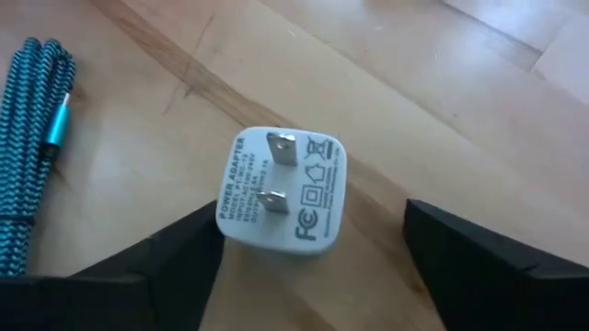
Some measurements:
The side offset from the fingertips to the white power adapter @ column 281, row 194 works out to 1.3 centimeters to the left.
